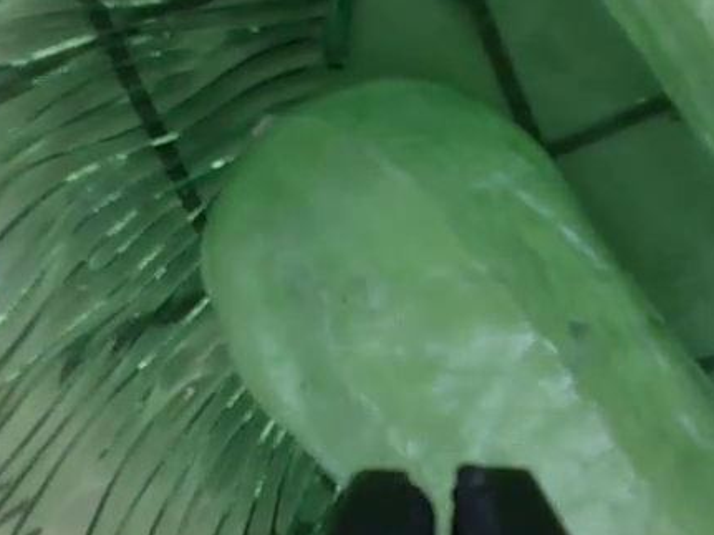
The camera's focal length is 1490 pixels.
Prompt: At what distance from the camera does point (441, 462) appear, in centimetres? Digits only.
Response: 17.5

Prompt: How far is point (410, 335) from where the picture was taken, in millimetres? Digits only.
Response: 171

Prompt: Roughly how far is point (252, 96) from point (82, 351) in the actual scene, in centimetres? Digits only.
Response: 4.4

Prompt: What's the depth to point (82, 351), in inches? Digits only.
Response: 8.4

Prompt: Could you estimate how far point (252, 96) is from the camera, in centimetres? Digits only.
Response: 20.3

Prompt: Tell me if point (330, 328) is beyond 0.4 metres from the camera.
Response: no

